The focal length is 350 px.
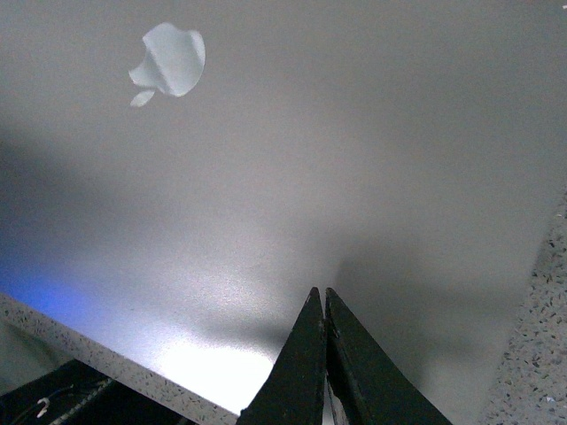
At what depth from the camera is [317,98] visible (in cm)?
12.2

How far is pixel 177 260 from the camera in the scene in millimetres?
131

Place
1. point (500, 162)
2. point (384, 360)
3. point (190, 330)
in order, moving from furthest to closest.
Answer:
point (190, 330) > point (500, 162) > point (384, 360)

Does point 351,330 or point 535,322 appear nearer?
point 351,330

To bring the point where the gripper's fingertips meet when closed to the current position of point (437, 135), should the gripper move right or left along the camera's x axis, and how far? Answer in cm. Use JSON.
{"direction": "right", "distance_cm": 4.2}

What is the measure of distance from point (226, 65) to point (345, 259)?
83mm

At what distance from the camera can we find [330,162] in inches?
4.70

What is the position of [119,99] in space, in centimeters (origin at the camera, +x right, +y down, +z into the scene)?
(-6.8, -4.9, 14.5)

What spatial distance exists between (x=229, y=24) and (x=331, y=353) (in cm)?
11.9

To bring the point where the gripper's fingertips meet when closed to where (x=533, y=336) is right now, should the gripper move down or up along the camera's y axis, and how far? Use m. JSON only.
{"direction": "down", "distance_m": 0.023}

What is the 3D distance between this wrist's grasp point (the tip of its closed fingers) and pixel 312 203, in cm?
3.3

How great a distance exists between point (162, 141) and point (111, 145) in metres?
0.03

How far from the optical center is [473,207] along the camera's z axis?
4.44 inches

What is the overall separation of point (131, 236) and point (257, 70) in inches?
3.14

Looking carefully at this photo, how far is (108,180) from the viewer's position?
14.4 centimetres

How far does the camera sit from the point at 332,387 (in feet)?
0.27

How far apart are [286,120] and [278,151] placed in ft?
0.04

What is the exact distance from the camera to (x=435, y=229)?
0.11 m

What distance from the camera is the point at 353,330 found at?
79 mm

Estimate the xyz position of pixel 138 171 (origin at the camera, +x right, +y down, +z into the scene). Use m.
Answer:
(-0.057, -0.018, 0.139)

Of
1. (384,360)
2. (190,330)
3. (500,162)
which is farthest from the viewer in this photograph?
(190,330)

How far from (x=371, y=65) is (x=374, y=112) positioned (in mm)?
16

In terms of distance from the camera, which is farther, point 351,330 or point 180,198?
point 180,198

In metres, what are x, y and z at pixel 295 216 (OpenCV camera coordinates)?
(0.004, 0.000, 0.120)

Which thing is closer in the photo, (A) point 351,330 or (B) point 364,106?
(A) point 351,330

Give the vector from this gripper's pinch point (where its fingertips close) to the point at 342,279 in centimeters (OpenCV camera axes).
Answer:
(1.1, -0.2, 1.7)

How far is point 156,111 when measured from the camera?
13.8 cm
